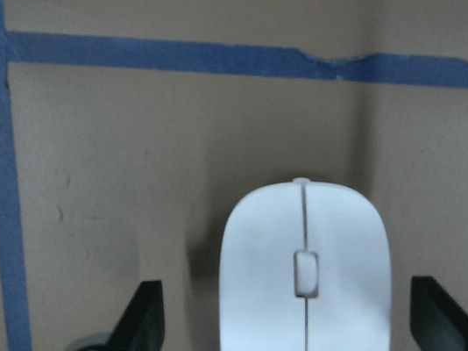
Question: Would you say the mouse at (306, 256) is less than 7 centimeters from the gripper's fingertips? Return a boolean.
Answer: True

